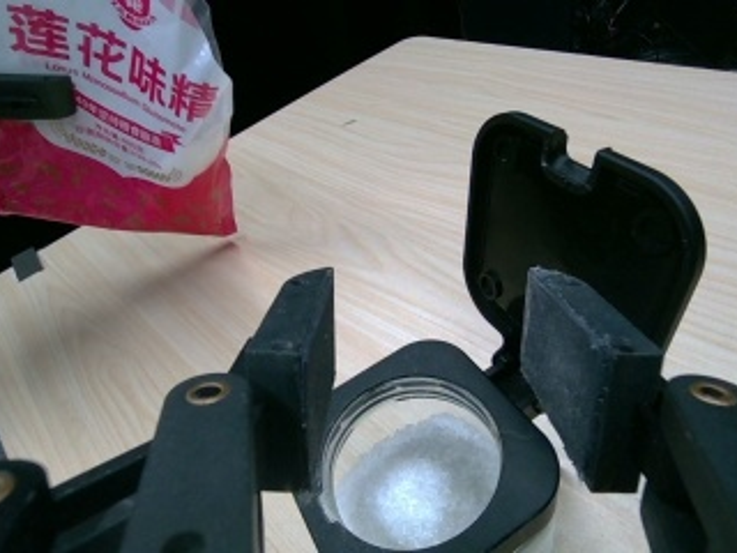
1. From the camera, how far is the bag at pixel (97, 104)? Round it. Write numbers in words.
Twenty-eight centimetres
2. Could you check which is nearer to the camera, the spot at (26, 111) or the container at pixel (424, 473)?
The container at pixel (424, 473)
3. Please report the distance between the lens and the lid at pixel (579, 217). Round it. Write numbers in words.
Twelve centimetres
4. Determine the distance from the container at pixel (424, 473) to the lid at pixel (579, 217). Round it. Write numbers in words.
Ten centimetres
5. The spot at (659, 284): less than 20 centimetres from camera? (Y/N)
Y
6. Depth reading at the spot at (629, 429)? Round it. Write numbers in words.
Seven centimetres
